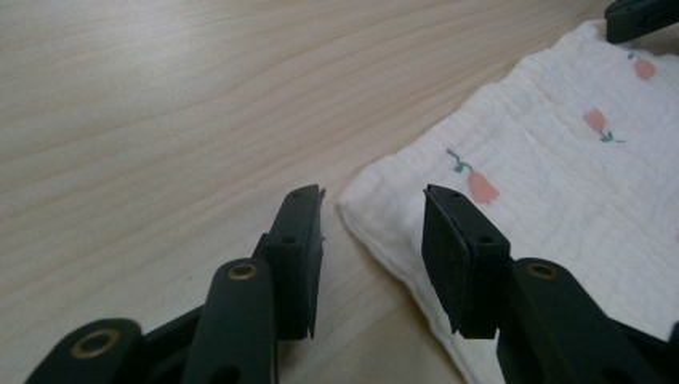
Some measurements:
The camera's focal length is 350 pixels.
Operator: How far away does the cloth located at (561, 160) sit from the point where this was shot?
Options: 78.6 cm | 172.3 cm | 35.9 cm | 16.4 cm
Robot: 16.4 cm
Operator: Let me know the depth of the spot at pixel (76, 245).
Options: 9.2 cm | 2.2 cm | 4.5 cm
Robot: 9.2 cm
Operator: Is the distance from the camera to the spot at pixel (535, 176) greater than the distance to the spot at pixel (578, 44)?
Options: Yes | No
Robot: No
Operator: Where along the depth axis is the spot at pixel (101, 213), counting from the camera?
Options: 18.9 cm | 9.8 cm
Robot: 9.8 cm
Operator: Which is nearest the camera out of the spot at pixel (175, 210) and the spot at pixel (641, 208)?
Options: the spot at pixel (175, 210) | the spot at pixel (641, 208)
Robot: the spot at pixel (175, 210)
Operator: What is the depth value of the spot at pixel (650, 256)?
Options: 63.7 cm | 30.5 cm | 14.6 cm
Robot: 14.6 cm
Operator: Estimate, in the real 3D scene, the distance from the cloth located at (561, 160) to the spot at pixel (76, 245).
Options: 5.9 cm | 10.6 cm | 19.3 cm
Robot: 19.3 cm
